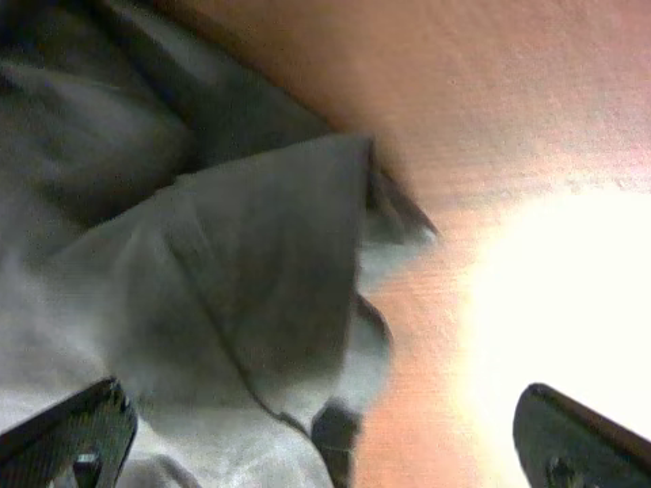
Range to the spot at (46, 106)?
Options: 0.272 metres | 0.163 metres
0.163 metres
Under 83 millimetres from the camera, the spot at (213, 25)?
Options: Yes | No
No
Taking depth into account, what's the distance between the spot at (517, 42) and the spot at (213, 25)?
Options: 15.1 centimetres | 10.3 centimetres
10.3 centimetres
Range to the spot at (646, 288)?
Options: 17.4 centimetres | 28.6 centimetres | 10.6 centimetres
17.4 centimetres
